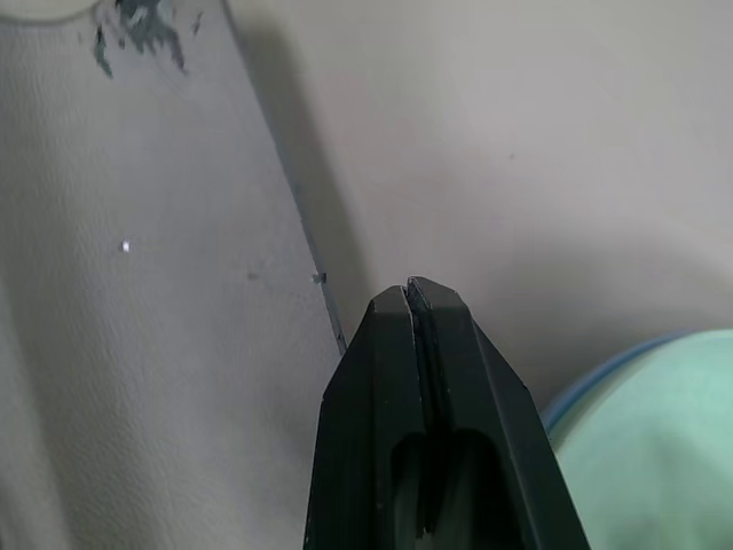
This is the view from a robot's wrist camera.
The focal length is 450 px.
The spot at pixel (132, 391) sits 11.1 cm from the camera.
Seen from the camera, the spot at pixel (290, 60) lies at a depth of 14.3 cm.
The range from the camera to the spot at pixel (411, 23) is 16.3 cm.
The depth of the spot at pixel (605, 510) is 12.8 cm.
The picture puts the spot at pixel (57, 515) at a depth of 10.2 cm.
